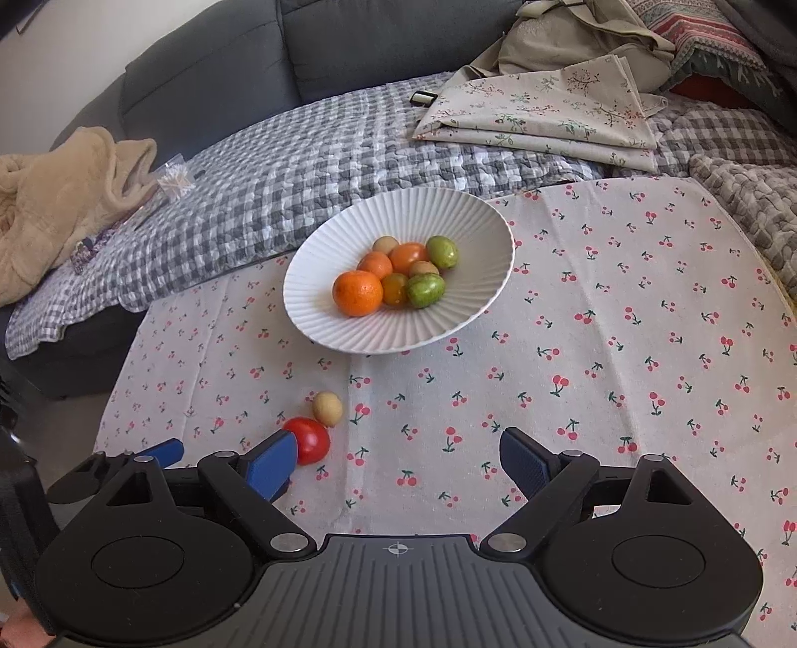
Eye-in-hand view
With columns numbered from the right edge, is the column shift that would bring the beige bag at (552, 48) to the centre negative or positive? -> Positive.
To drop the cherry-print cloth at (637, 329) out of the shot soonest, which way should the camera pan, right or left? -> Left.
